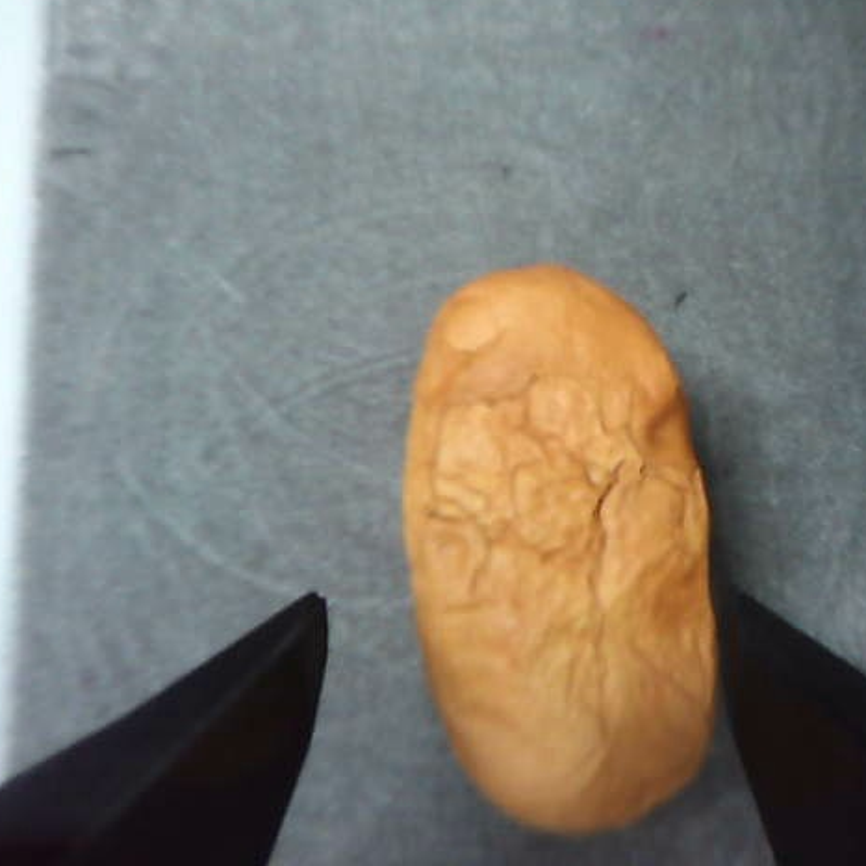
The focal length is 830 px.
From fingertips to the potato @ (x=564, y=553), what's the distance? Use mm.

11

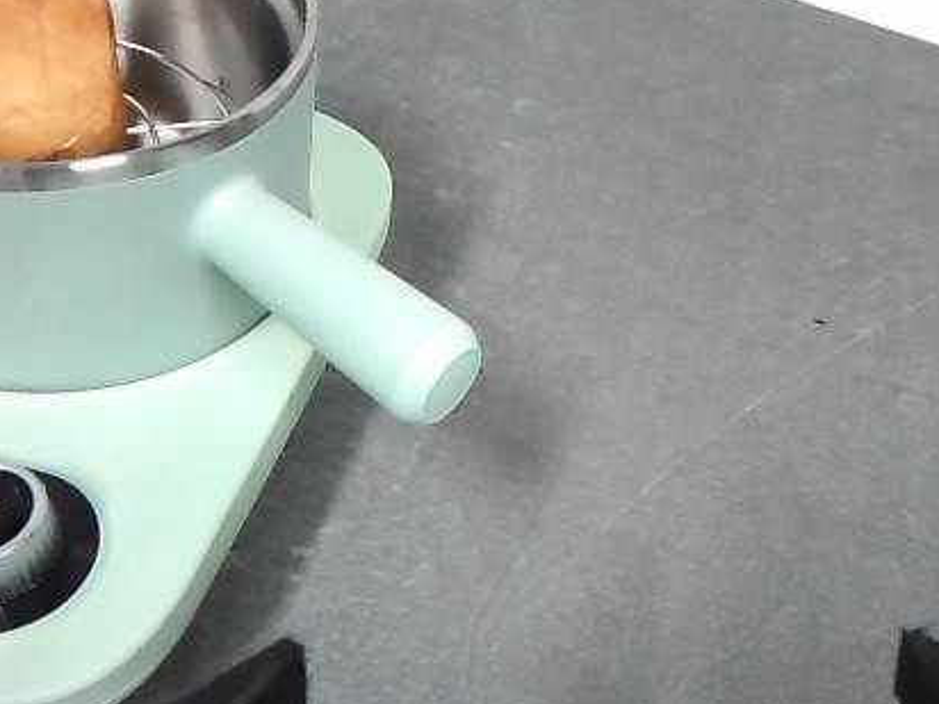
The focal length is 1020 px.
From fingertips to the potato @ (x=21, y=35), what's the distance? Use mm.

257

